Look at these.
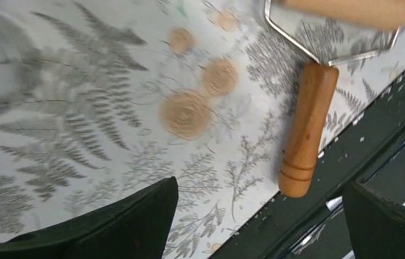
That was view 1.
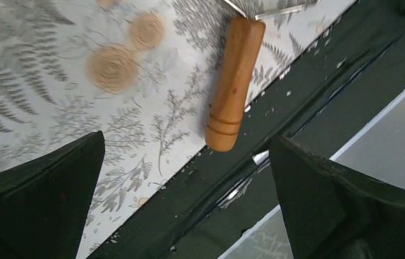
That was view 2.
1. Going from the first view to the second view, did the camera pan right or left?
right
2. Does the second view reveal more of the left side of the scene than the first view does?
no
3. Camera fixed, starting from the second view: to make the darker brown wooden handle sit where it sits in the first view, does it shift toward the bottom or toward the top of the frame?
toward the bottom
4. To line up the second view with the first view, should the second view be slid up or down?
down
